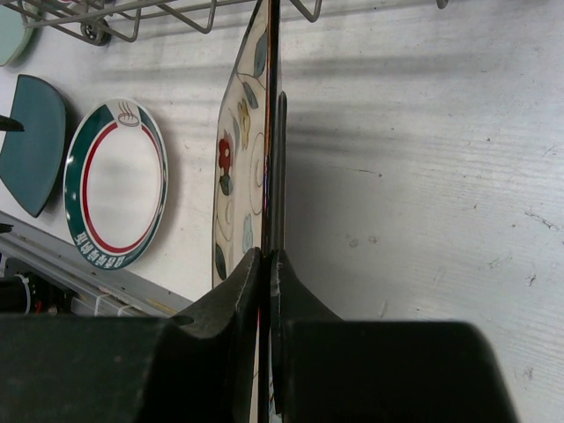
Q1. nearer the camera? the surface at <219, 189> or the surface at <536, 169>
A) the surface at <536, 169>
B) the surface at <219, 189>
A1. A) the surface at <536, 169>

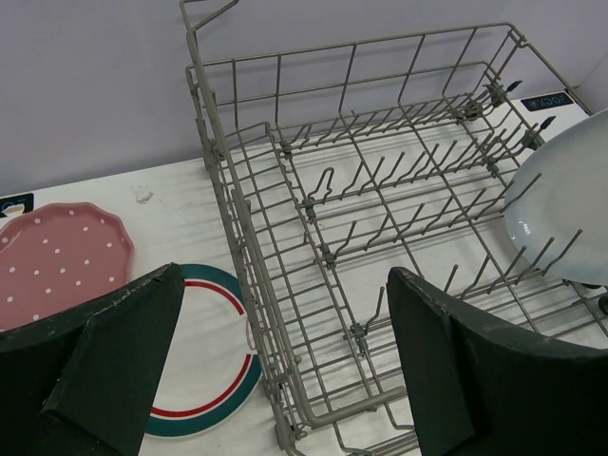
Q2. nearer the camera? the surface at <86, 144> or the surface at <487, 442>
A) the surface at <86, 144>
B) the surface at <487, 442>
A2. B) the surface at <487, 442>

